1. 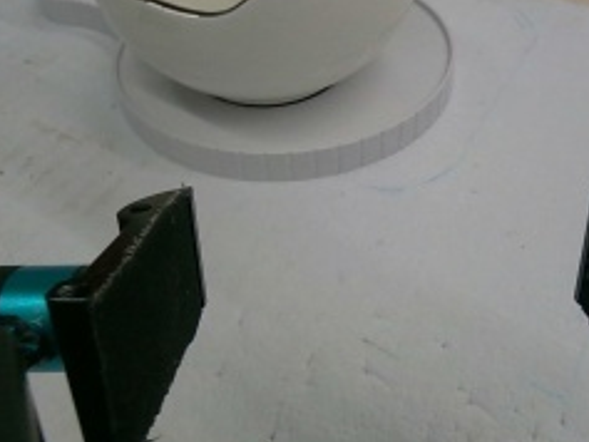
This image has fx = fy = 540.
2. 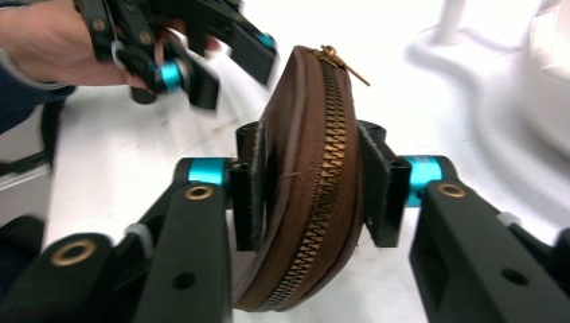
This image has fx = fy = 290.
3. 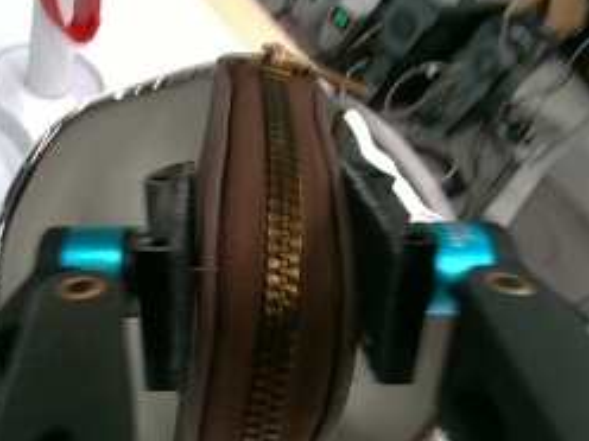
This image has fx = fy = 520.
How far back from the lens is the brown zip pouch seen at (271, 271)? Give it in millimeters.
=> 88
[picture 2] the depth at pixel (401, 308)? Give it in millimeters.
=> 137
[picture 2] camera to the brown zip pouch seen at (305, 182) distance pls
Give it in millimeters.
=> 87
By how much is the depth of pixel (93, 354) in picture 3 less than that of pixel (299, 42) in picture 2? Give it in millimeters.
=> 278
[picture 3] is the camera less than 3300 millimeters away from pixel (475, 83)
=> yes
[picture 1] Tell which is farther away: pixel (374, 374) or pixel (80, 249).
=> pixel (80, 249)
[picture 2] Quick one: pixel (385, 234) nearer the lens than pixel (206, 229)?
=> no
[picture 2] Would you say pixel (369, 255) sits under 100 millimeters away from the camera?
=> no
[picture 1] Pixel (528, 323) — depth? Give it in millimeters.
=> 173
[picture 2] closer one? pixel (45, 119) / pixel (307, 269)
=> pixel (307, 269)
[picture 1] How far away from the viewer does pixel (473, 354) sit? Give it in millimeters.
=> 168
